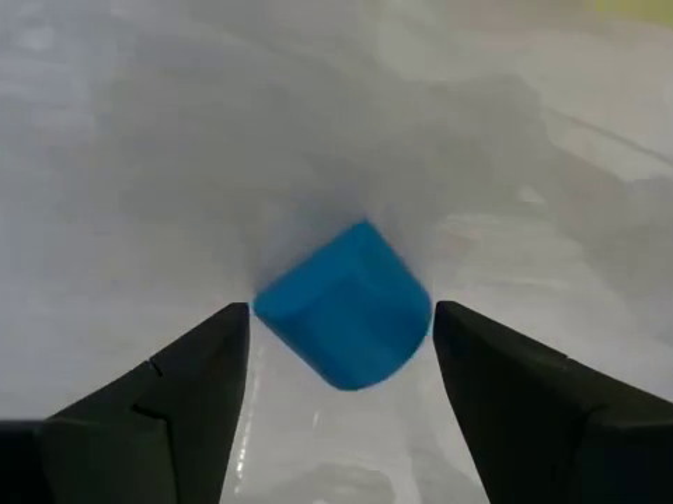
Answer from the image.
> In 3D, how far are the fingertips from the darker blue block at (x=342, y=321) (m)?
That's about 0.004 metres.
